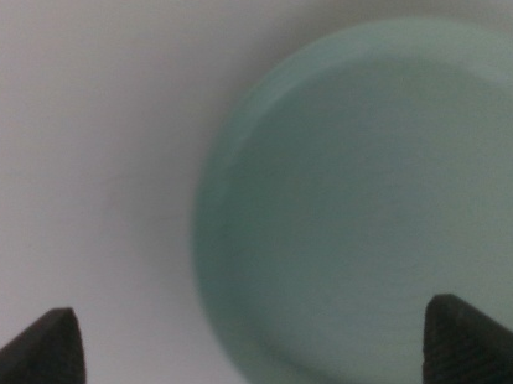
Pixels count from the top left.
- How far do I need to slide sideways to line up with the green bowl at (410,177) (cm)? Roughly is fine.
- 7 centimeters to the right
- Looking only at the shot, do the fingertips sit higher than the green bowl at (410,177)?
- no
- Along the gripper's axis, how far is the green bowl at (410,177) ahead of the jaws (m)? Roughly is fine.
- 0.13 meters
